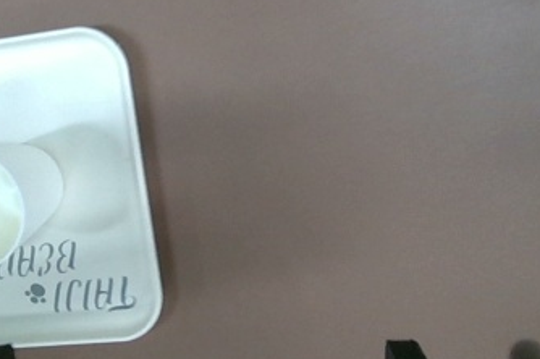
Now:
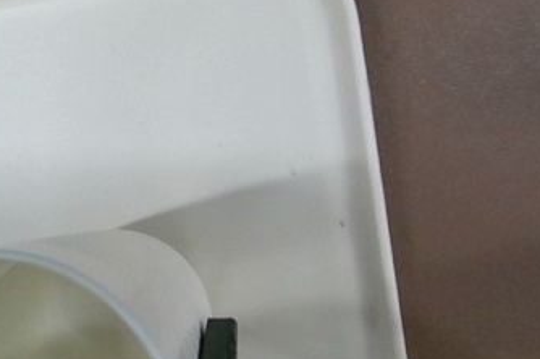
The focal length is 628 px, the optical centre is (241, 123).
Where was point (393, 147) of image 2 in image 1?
[144, 126]
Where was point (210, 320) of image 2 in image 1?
on the gripper
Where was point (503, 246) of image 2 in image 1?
[191, 170]
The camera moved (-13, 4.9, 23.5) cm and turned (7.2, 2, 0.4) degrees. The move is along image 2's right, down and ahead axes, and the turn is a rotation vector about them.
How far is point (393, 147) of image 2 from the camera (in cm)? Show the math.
In image 1: (144, 126)
Lens distortion: small
Without the rotation = (144, 126) rotated by (-7.2, -2, -0.4) degrees = (121, 206)
Parallax in x = 121 - 393 = -272 px
Pixels from centre = 121 - 241 = -120 px
Depth = (focal length * move right - pixels from centre * move ahead) / parallax = (628 * (-13) - (-120) * 23.5) / (-272) = (-8164 - (-2820)) / (-272) = -5344 / (-272) = 19.6 cm
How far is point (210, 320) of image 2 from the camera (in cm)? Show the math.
In image 1: it moves with the camera, so can't triangulate
Depth ≈ 15.7 cm
